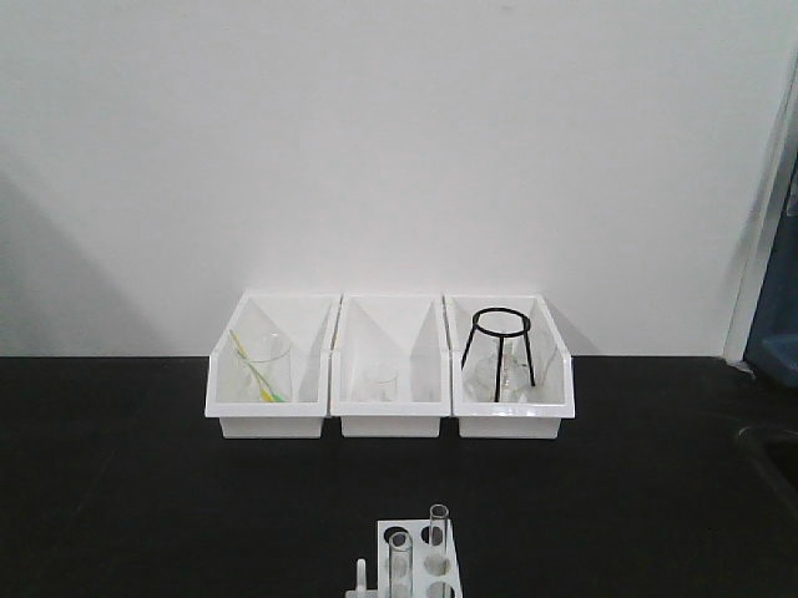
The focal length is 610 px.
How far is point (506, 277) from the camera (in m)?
0.955
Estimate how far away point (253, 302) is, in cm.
95.9
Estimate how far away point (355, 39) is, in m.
0.816
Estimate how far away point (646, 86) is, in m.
0.844
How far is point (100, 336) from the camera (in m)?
1.006
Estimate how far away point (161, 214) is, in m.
0.921
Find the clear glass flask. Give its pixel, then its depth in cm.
(511, 361), 86.6 cm
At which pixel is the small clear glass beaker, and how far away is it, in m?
(382, 378), 0.929 m
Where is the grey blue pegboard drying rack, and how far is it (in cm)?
(773, 349), 94.0 cm
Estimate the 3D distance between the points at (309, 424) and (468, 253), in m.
0.351
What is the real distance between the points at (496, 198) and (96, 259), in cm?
62.0
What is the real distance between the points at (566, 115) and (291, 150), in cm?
39.2
